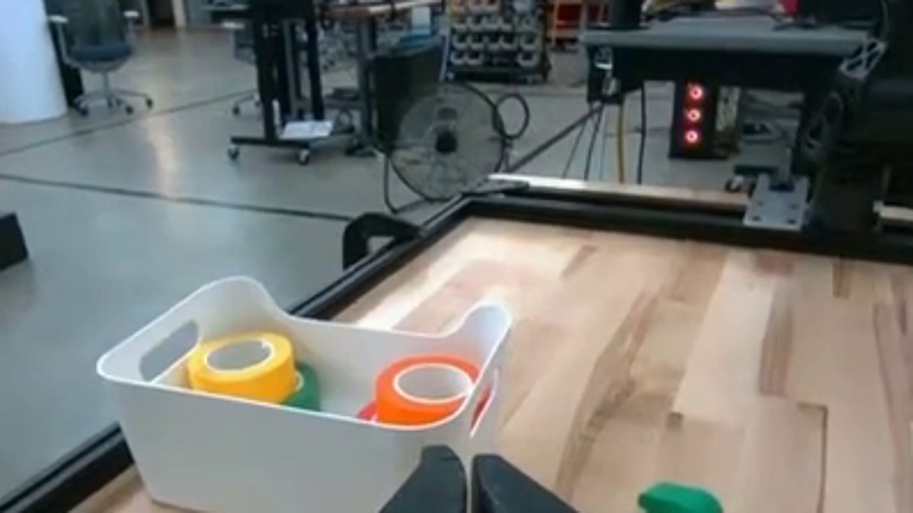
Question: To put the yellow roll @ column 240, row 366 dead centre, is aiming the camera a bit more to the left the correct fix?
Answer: yes

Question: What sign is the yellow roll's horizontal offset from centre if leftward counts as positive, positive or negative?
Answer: positive

